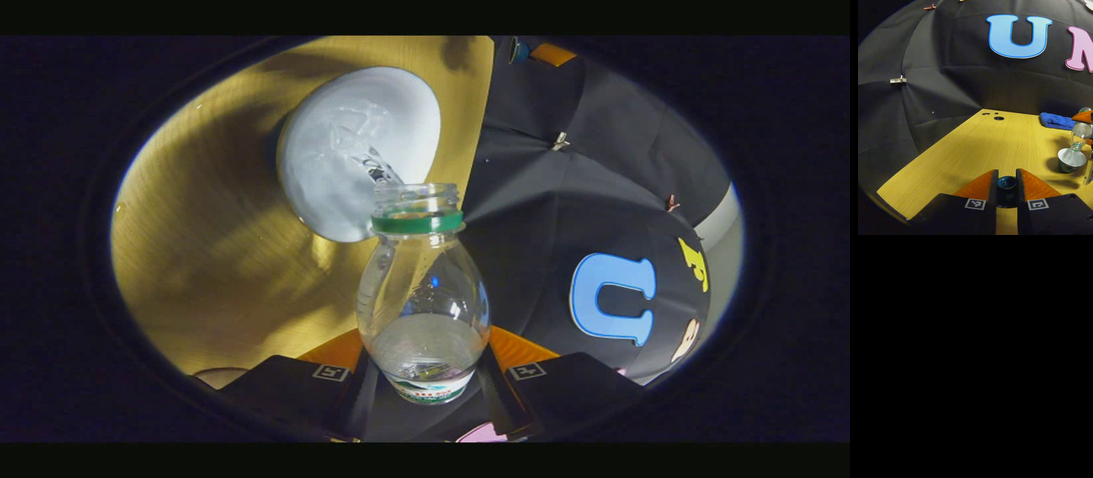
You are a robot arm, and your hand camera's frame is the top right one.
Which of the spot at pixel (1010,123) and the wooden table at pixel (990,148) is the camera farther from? the spot at pixel (1010,123)
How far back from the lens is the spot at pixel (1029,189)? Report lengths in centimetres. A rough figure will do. 7 centimetres
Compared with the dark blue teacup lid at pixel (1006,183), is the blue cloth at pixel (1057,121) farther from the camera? yes
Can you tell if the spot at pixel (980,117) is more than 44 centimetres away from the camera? yes
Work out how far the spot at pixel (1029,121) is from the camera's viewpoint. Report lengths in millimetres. 545 millimetres
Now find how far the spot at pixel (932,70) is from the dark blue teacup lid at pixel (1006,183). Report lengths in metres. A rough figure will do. 0.73 metres
